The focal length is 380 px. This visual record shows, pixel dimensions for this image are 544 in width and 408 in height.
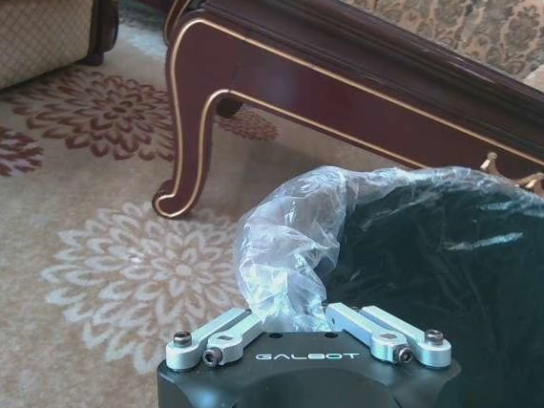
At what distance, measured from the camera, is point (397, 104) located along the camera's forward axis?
0.663m

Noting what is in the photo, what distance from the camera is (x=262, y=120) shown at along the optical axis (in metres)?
1.522

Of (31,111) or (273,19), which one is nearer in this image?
(273,19)

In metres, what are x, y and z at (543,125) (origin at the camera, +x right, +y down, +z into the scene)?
(0.477, -0.138, 0.654)

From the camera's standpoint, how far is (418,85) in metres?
0.639

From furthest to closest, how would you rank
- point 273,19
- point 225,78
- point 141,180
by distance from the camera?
point 141,180 → point 225,78 → point 273,19

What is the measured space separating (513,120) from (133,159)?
83.5 cm

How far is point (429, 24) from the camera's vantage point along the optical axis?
7.057 feet

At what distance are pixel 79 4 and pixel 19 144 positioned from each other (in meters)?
0.517

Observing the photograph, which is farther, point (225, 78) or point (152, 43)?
point (152, 43)

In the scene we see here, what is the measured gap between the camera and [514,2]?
2.094 meters

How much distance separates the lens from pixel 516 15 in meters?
2.108

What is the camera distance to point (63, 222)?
702 millimetres

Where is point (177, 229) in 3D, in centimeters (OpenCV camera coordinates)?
(-20.1, 5.5, 79.8)

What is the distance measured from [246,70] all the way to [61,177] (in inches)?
18.42

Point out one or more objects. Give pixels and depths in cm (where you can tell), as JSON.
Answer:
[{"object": "crinkly bag", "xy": [284, 237]}, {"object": "curved table leg", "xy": [193, 142], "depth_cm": 72.6}]

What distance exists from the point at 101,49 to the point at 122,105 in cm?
29.7

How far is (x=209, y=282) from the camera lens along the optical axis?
711 millimetres
